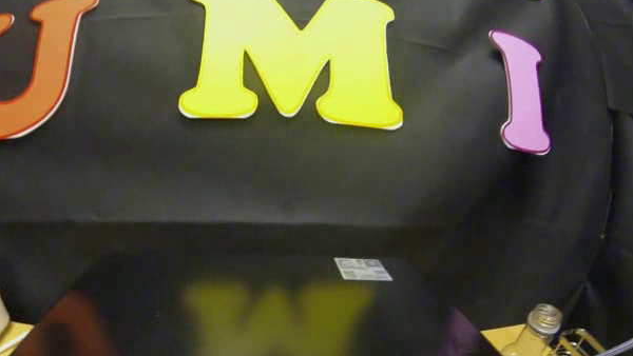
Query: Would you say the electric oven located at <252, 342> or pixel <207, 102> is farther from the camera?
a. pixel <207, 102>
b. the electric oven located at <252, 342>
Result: a.
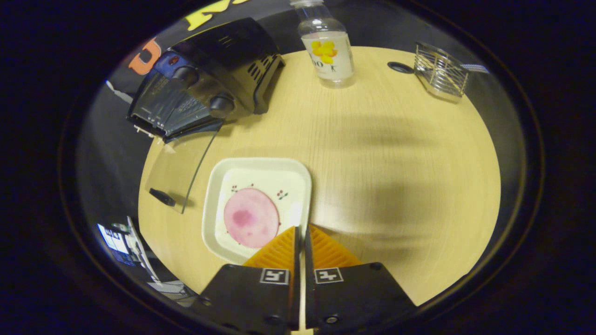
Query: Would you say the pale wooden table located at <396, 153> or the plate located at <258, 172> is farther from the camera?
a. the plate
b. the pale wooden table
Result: a.
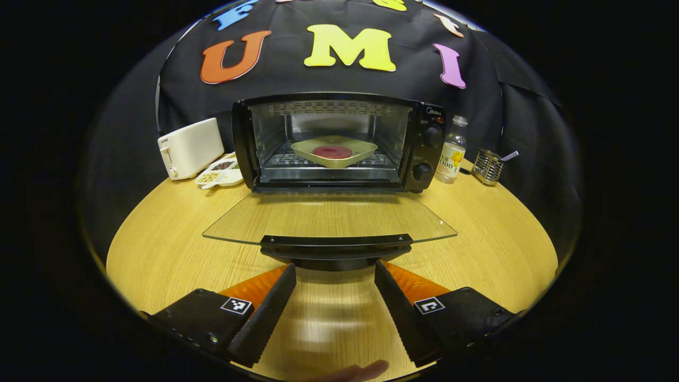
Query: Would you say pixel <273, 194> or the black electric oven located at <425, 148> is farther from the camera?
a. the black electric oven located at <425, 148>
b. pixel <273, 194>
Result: b.
